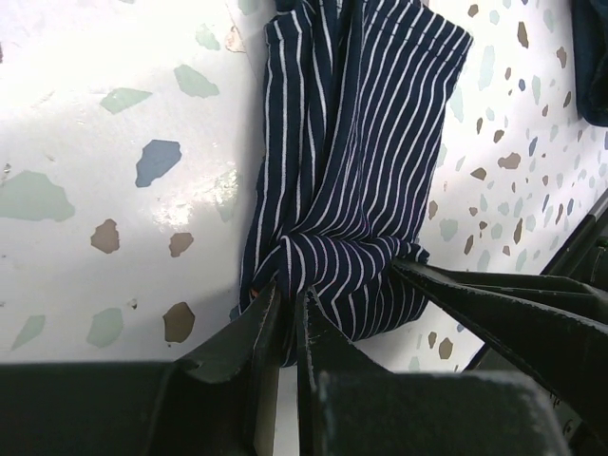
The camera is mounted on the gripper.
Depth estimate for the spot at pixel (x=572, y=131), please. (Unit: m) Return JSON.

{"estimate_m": 0.313}

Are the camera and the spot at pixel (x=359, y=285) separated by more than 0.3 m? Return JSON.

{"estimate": false}

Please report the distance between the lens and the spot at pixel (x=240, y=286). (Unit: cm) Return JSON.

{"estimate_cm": 15.1}

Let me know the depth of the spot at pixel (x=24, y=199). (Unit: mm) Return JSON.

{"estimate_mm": 107}

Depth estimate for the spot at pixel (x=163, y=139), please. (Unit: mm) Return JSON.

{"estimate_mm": 126}

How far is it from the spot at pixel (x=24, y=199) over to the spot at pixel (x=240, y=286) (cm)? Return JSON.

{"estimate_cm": 7.7}

